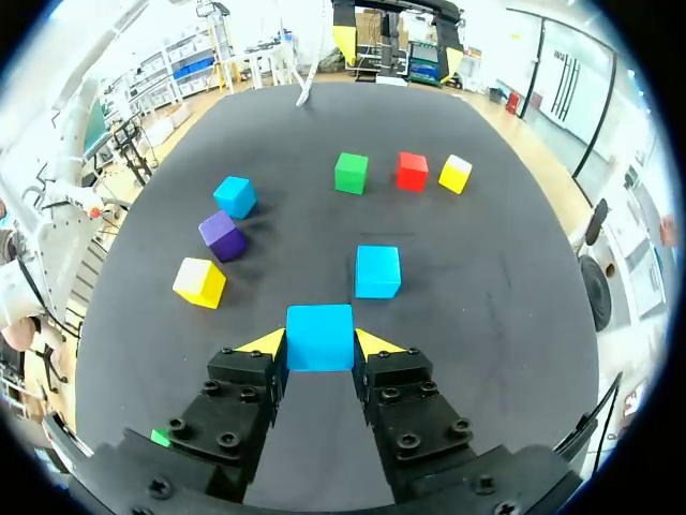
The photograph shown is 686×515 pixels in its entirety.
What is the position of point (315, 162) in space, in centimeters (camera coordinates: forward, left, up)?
(26.9, 1.5, 10.8)

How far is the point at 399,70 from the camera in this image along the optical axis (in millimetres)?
2614

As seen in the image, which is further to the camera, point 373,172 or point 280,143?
point 280,143

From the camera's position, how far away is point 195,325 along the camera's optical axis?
16.2 centimetres

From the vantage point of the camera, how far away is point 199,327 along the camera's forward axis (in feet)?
0.528

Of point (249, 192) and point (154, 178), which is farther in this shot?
point (154, 178)

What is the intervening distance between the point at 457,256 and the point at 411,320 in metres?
0.080

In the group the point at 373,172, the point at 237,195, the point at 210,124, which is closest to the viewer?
the point at 237,195

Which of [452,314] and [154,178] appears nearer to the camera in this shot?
[452,314]

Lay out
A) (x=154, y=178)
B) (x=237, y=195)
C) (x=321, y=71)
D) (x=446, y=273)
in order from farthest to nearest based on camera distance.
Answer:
1. (x=321, y=71)
2. (x=154, y=178)
3. (x=237, y=195)
4. (x=446, y=273)

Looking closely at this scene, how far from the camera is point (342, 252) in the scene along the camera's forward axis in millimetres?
197

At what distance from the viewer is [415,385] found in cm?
6.0

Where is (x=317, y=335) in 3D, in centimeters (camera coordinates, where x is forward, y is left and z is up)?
(9.7, 0.5, -3.9)

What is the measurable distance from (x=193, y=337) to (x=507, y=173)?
0.459m

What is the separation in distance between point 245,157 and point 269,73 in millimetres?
3734

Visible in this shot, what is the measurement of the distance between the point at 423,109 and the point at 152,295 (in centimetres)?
53.8

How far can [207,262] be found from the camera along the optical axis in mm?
160

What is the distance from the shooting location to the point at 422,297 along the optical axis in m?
0.171

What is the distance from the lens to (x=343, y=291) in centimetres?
17.8

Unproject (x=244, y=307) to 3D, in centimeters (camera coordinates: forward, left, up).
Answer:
(17.2, 6.7, -4.7)

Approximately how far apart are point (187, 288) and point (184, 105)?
338.1cm

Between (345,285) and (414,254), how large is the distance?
0.226 ft

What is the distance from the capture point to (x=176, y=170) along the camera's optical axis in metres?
0.290
